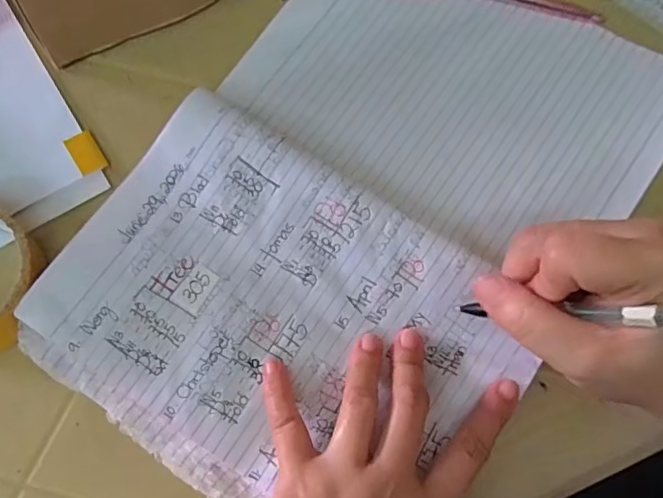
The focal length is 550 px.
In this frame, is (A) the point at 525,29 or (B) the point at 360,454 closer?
(B) the point at 360,454

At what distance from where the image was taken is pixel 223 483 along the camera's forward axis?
0.270 meters

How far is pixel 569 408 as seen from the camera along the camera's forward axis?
30.9 centimetres

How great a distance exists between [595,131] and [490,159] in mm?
67

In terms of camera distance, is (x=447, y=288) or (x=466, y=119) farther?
(x=466, y=119)

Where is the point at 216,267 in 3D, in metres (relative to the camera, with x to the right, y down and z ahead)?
(-0.067, 0.012, 0.308)

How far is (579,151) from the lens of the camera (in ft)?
1.211

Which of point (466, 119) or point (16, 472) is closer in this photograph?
point (16, 472)

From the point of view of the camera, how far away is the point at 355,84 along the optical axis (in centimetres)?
37.1

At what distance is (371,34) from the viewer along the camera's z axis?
0.386 meters

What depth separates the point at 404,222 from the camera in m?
0.321

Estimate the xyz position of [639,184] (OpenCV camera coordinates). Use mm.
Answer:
(179, -34, 357)

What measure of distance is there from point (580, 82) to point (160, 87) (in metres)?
0.268

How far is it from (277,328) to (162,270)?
73 millimetres

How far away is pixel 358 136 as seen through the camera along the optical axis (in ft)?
1.171

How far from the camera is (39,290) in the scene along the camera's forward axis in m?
0.274

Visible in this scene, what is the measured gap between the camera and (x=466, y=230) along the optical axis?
0.341 meters

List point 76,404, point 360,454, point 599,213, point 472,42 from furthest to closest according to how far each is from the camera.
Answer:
point 472,42, point 599,213, point 76,404, point 360,454

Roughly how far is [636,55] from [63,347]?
0.392 metres

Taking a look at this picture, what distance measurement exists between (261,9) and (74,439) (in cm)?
29.9

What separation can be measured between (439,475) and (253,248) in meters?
0.157

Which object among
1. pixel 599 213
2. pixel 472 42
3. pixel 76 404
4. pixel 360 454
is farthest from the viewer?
pixel 472 42

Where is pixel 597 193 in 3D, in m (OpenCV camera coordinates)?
(0.156, -0.029, 0.356)
